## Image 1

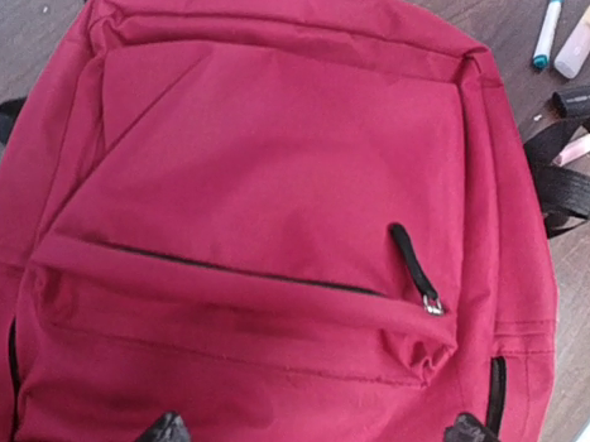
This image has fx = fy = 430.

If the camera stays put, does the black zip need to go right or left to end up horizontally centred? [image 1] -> left
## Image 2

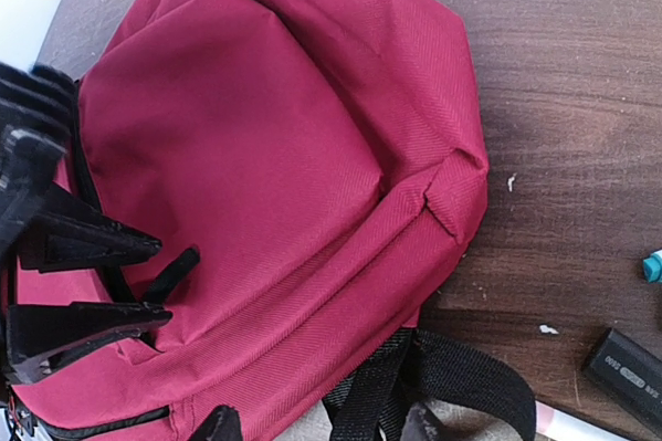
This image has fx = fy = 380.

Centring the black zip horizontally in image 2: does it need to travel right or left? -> right
